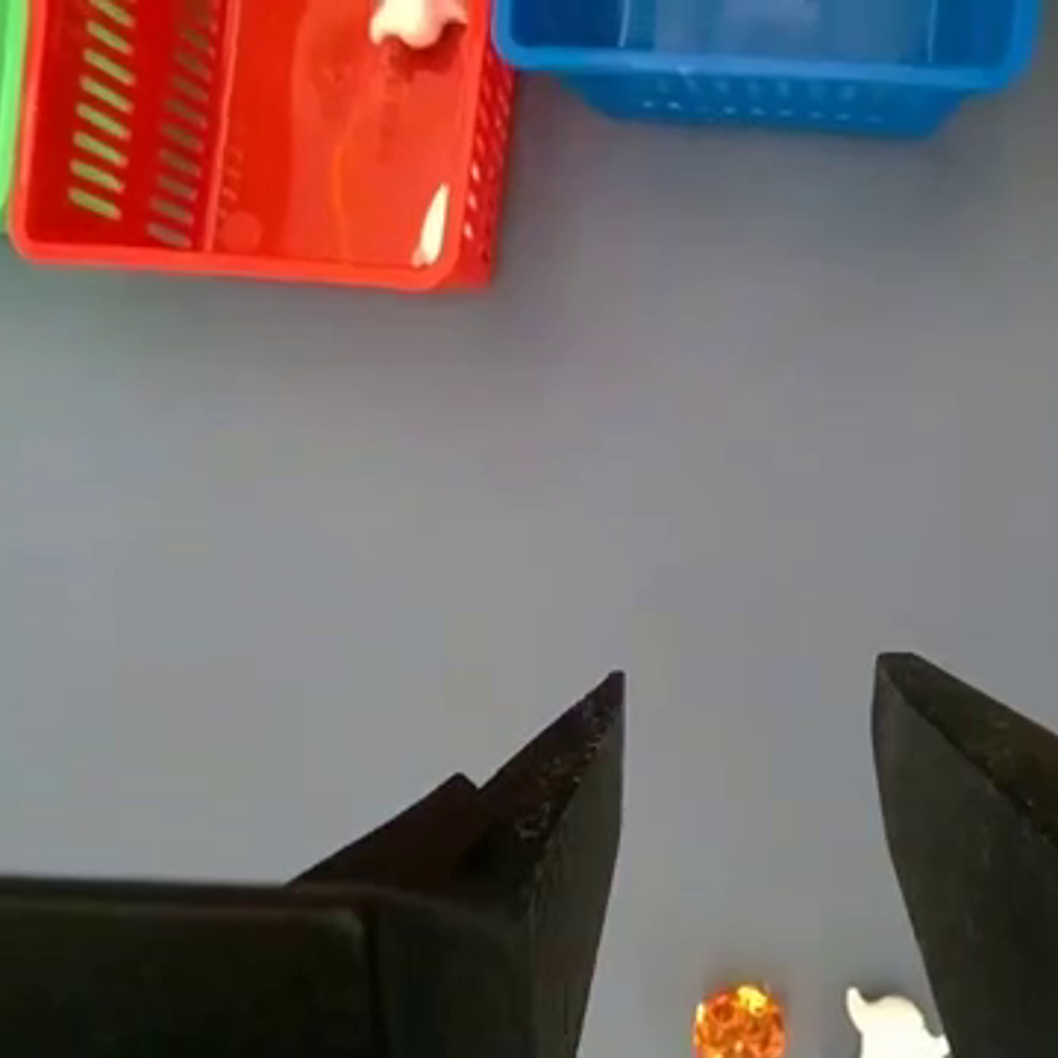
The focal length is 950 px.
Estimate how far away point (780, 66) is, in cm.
19.5
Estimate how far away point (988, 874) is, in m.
0.076
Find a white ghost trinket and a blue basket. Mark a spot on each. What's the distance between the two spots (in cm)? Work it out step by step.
White ghost trinket: pixel (897, 1012), depth ≈ 23.9 cm
Blue basket: pixel (674, 74), depth ≈ 20.2 cm
Offset in the image plane ≈ 22.6 cm
Depth offset = 23.9 − 20.2 = 3.7 cm
Distance = √(offset in the image plane² + depth offset²) = √(22.6² + 3.7²) = 22.9 cm
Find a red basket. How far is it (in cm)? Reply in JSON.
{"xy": [251, 142], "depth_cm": 27.2}
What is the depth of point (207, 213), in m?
0.272
